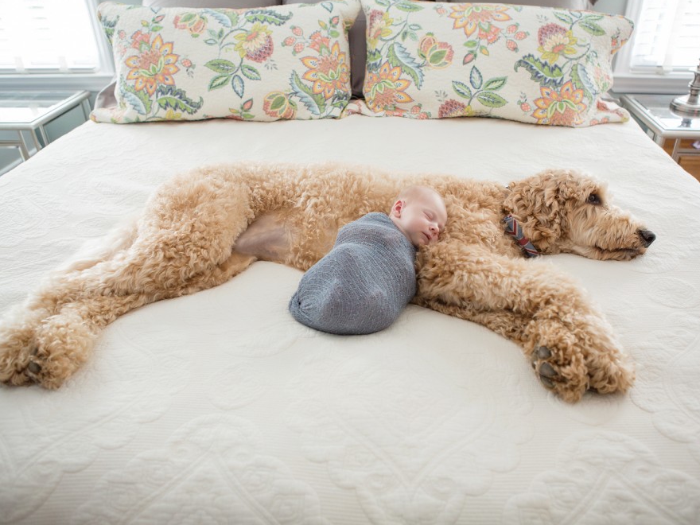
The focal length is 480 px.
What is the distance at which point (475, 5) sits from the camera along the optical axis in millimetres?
2114

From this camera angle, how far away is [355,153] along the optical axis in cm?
186

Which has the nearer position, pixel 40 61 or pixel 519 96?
pixel 519 96

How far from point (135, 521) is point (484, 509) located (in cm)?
54

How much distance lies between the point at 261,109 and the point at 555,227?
55.1 inches

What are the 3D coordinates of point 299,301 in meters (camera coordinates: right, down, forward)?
(-0.12, 0.09, 1.12)

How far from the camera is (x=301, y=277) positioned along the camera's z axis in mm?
1327

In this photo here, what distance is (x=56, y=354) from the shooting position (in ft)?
3.14

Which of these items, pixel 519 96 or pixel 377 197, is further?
pixel 519 96

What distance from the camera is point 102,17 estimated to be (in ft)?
7.36

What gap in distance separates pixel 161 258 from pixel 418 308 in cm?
66

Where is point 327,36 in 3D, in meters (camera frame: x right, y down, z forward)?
(-0.10, -1.01, 2.16)

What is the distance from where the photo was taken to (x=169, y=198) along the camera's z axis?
52.9 inches

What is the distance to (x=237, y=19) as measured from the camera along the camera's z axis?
2135mm

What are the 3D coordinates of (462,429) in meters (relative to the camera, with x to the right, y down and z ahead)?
(0.20, 0.29, 0.82)

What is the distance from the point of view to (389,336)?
1058mm

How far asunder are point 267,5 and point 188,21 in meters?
0.49

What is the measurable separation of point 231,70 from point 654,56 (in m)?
2.36

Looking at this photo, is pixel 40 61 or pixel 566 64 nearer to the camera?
pixel 566 64

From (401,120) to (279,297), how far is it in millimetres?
1254

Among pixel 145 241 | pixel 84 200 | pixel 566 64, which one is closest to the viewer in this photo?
pixel 145 241

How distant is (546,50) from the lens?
6.55ft

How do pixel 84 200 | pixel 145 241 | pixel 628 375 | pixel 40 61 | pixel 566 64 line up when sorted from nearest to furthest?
1. pixel 628 375
2. pixel 145 241
3. pixel 84 200
4. pixel 566 64
5. pixel 40 61
